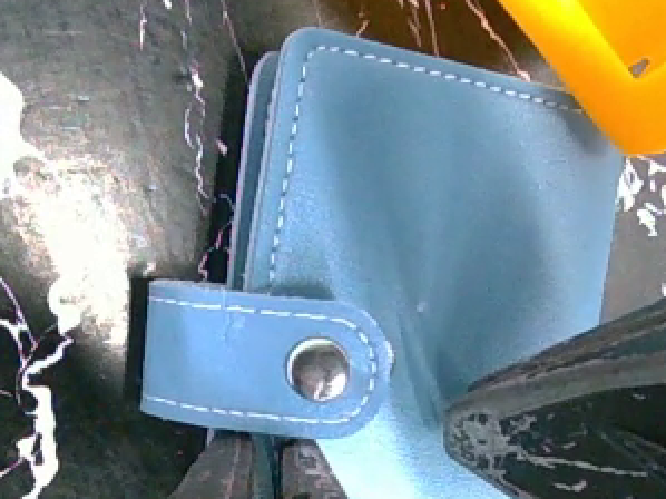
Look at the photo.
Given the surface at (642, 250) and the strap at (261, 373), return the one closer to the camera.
The strap at (261, 373).

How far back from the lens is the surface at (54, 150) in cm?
14.3 centimeters.

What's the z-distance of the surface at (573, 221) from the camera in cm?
16.4 centimeters.

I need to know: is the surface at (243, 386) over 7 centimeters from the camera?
Yes.

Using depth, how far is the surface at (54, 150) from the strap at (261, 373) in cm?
5.0 centimeters.

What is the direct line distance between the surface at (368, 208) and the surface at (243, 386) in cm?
3.6 centimeters.

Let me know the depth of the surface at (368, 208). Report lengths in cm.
14.6 centimeters.

